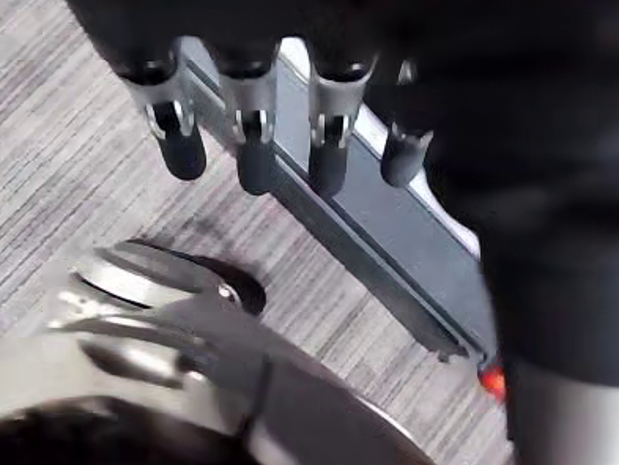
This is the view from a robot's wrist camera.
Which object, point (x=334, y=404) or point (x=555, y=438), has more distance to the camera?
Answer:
point (x=334, y=404)
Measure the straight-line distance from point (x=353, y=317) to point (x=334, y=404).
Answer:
46.9 centimetres
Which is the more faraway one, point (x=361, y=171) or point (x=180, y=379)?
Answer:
point (x=361, y=171)
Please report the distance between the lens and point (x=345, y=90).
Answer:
14.9 centimetres
